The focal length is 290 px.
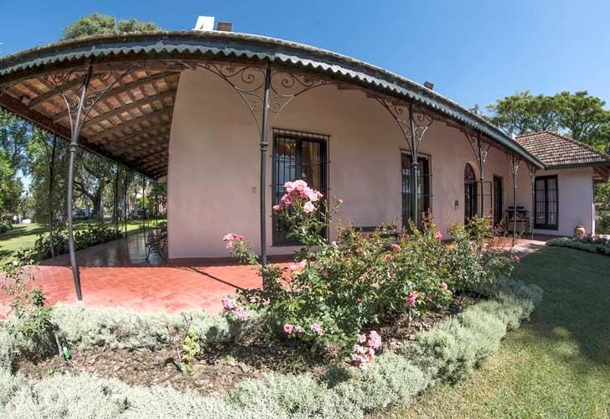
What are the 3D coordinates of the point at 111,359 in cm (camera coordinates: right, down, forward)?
(-165, 128, 246)

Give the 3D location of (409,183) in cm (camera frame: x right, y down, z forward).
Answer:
(303, -74, 835)

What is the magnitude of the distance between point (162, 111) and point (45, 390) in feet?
20.2

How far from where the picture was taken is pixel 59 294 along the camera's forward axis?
3877mm

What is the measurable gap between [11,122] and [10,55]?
73.0 ft

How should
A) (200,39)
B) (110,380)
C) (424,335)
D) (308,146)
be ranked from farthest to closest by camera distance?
(308,146) > (200,39) > (424,335) > (110,380)

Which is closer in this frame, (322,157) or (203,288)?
(203,288)

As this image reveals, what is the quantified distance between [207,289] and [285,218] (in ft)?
7.38

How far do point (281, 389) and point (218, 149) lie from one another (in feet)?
16.4

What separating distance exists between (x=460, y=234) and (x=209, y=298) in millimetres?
3245

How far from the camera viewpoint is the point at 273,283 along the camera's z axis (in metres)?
2.48

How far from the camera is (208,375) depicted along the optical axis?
223 cm

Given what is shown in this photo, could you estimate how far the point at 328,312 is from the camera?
2.27 m

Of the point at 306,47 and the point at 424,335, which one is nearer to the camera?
the point at 424,335

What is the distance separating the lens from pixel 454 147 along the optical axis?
9547 millimetres

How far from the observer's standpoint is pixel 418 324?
3.02 m

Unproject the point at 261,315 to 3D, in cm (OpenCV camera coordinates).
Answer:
(-41, 100, 270)

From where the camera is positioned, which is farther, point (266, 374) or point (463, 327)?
point (463, 327)

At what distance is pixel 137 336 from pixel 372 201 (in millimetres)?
5894

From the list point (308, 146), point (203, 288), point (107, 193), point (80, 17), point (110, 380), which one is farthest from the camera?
point (107, 193)

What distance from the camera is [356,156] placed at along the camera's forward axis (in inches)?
281

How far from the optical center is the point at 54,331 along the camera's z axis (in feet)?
8.13

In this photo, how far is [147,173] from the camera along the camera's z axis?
13.4 metres
